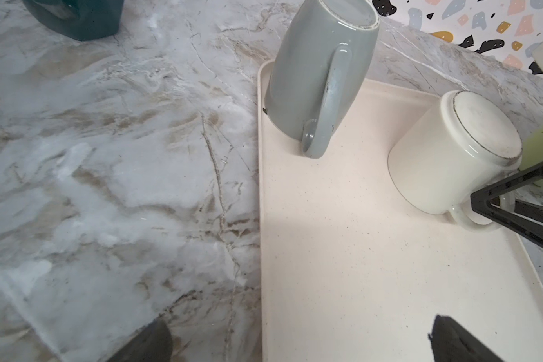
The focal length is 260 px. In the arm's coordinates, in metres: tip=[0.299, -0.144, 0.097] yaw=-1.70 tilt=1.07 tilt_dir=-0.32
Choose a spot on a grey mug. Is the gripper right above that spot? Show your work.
Grey mug: pixel (318, 72)
Where the gripper would land: (260, 345)
Error right in the picture: about 0.016 m
Error up in the picture: about 0.161 m
Picture right, in the arm's axes = (cos(yaw), sin(yaw)) = (cos(-1.70), sin(-1.70)) = (-0.129, -0.992)
Picture up, in the arm's axes = (-sin(yaw), cos(yaw)) = (0.992, -0.129)
Move = error right * picture right + error up * picture up = 0.016 * (-0.129, -0.992) + 0.161 * (0.992, -0.129) = (0.158, -0.037) m
Goal = tip + move = (0.299, -0.144) + (0.158, -0.037) = (0.457, -0.181) m
Distance to move = sqrt(0.158^2 + (-0.037)^2) = 0.162 m
Lined up (within 0.02 m)? 0.162 >= 0.02, so no
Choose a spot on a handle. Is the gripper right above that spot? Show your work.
Handle: pixel (460, 214)
Where the gripper would land: (260, 345)
Error right in the picture: about 0.183 m
Error up in the picture: about 0.103 m
Picture right, in the arm's axes = (cos(yaw), sin(yaw)) = (cos(-1.70), sin(-1.70)) = (-0.129, -0.992)
Picture up, in the arm's axes = (-sin(yaw), cos(yaw)) = (0.992, -0.129)
Move = error right * picture right + error up * picture up = 0.183 * (-0.129, -0.992) + 0.103 * (0.992, -0.129) = (0.079, -0.195) m
Goal = tip + move = (0.299, -0.144) + (0.079, -0.195) = (0.378, -0.339) m
Distance to move = sqrt(0.079^2 + (-0.195)^2) = 0.210 m
Lined up (within 0.02 m)? 0.210 >= 0.02, so no
